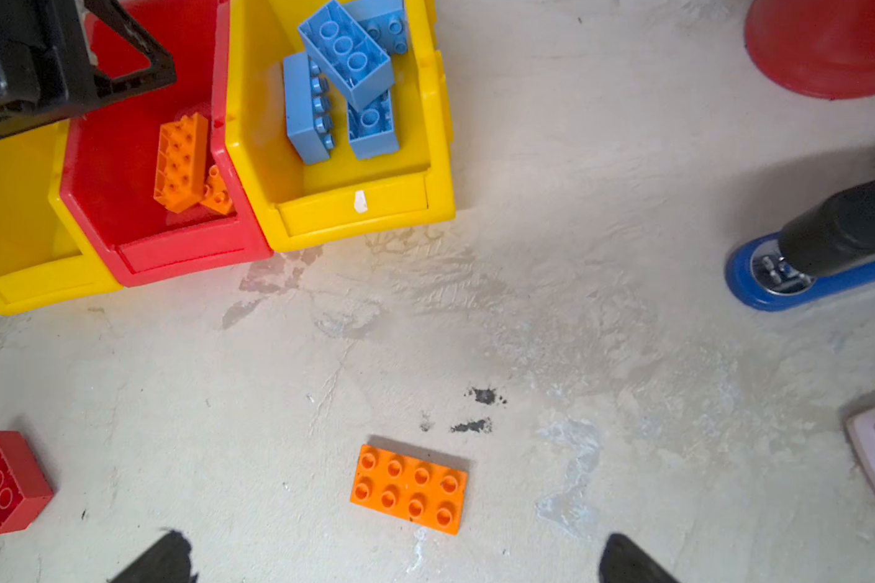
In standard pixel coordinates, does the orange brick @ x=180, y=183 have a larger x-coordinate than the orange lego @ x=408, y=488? no
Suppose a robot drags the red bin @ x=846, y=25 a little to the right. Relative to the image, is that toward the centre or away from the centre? away from the centre
